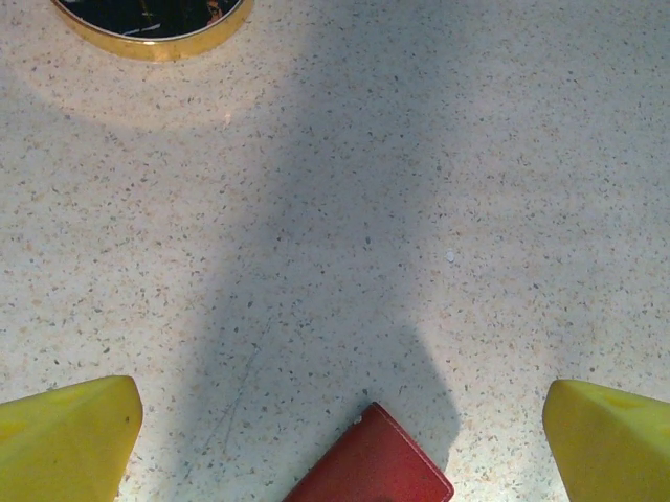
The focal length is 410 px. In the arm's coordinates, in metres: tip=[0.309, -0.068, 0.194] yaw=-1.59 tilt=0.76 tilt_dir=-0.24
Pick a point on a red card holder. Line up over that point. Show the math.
Red card holder: at (375, 464)
Where the gripper would land: (286, 373)
Error right in the image ≈ 0.054 m
Error up in the image ≈ -0.054 m
Image right, in the arm's axes = (cos(yaw), sin(yaw)) = (cos(-1.59), sin(-1.59)) = (-0.019, -1.000)
Image up, in the arm's axes = (-sin(yaw), cos(yaw)) = (1.000, -0.019)
Move = error right × image right + error up × image up = 0.054 × (-0.019, -1.000) + (-0.054) × (1.000, -0.019) = (-0.055, -0.053) m
Goal = tip + move = (0.309, -0.068) + (-0.055, -0.053) = (0.254, -0.121) m
Distance to move = √((-0.055)² + (-0.053)²) = 0.076 m
Lined up to begin with (within 0.02 m)? 0.076 ≥ 0.02, so no
